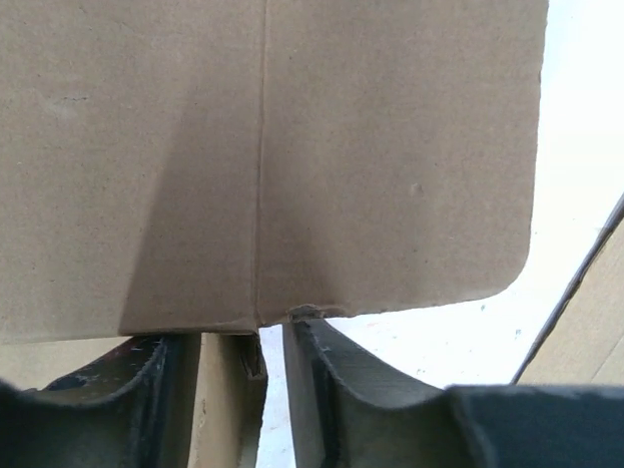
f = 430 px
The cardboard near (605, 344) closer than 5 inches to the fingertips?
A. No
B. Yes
A
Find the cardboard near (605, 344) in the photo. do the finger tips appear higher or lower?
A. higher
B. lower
A
